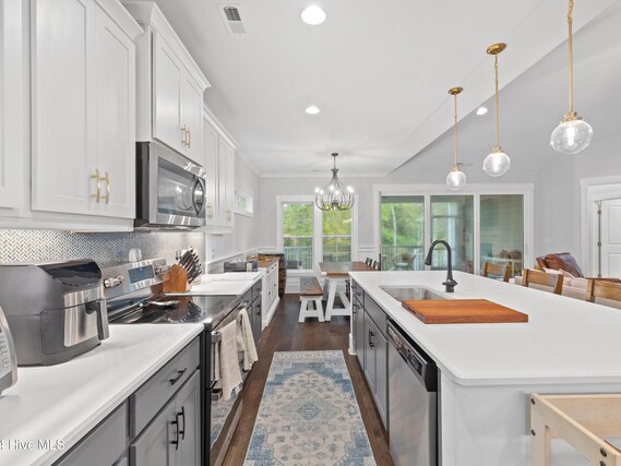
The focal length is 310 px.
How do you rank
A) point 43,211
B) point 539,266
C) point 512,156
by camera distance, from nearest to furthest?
point 43,211
point 539,266
point 512,156

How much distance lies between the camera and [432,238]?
274 inches

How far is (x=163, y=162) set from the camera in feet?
5.65

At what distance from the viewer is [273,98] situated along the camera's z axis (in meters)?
3.04

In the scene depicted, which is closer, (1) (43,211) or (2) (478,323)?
(1) (43,211)

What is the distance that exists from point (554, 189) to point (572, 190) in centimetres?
41

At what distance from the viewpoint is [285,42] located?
2116mm

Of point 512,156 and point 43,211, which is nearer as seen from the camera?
point 43,211

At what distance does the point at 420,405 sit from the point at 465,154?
5.89m

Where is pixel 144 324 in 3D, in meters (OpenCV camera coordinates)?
(-0.80, 0.44, 1.53)

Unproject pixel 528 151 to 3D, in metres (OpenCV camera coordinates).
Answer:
(4.18, -1.57, 5.96)

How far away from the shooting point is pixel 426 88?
9.15ft

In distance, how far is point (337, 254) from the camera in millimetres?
6938

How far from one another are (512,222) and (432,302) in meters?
6.48

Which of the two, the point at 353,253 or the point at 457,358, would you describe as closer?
the point at 457,358

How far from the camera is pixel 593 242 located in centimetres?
545

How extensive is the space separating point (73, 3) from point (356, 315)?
9.51 ft

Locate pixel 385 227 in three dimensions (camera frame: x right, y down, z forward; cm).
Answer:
(168, -12, 698)

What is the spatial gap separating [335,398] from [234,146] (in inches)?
110

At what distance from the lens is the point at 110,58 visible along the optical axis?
1384 mm

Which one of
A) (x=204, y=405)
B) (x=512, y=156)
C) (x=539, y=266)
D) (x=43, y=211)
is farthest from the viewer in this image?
(x=512, y=156)

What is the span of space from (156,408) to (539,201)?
803cm

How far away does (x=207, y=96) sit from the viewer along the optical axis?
9.83 feet
